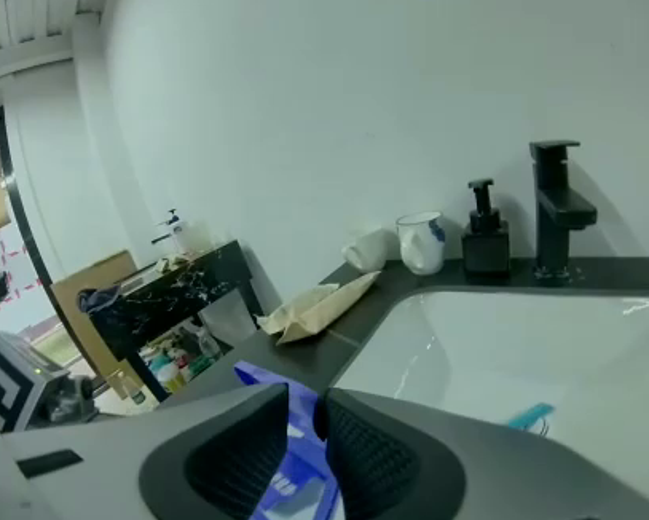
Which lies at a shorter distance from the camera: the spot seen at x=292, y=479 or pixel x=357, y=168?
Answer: The spot seen at x=292, y=479
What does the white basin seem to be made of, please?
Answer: Glazed ceramic, it seems.
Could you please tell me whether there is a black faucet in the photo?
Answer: Yes, there is a black faucet at the right.
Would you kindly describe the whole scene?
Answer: A gripper with two dark jaws is near a dark counter with a white sink, and a blue and white packet is seen by the jaws. Along the plain wall are a faucet, a pump dispenser and two white mugs, with a crumpled, paper-like tan item nearby. Further back on the left is a dark stand with bottles and other items on and beneath it.
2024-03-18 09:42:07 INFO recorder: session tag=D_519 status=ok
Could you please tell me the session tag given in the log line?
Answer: The session tag is D_519.
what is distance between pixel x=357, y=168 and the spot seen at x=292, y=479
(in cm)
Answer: 46.1 centimetres
